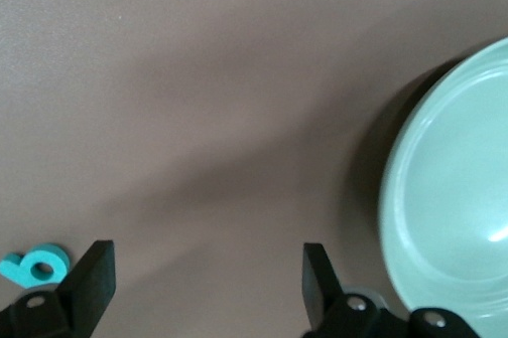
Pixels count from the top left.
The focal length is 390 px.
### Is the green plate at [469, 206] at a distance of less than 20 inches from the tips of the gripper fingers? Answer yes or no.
Yes

